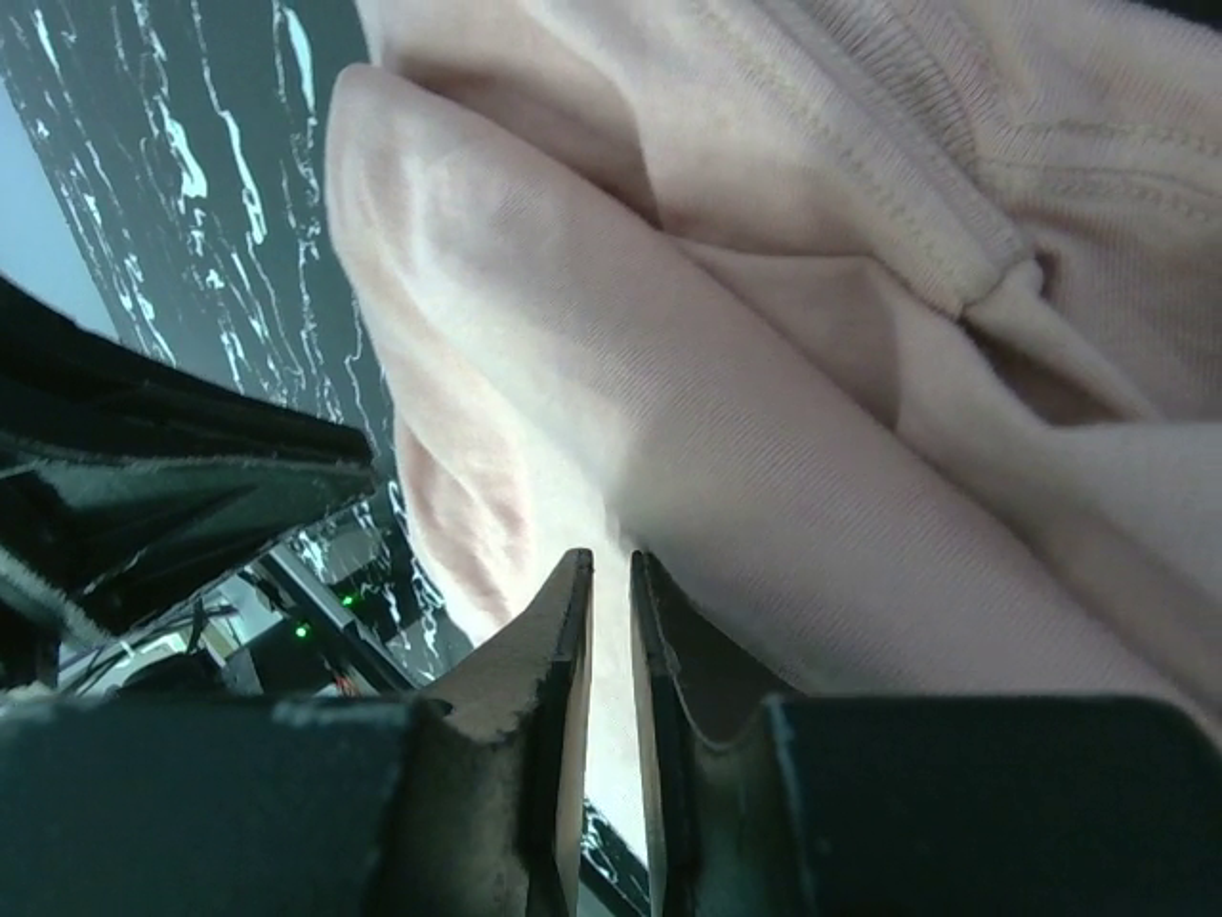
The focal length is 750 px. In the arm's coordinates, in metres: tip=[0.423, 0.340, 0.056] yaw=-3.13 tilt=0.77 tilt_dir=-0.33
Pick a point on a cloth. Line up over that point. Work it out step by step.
Cloth: pixel (816, 300)
Where the gripper would land: (622, 554)
Gap right in the image ≈ 0.024 m
Gap up in the image ≈ 0.055 m
Image right, in the arm's axes = (cos(yaw), sin(yaw)) = (cos(-3.13), sin(-3.13)) = (-1.000, -0.012)
Image up, in the arm's axes = (-sin(yaw), cos(yaw)) = (0.012, -1.000)
Move = gap right × image right + gap up × image up = 0.024 × (-1.000, -0.012) + 0.055 × (0.012, -1.000) = (-0.023, -0.055) m
Target = tip + move = (0.423, 0.340) + (-0.023, -0.055) = (0.400, 0.285) m
Distance to move = √((-0.023)² + (-0.055)²) = 0.060 m
Lined up before moving (within 0.02 m)? 0.060 ≥ 0.02, so no
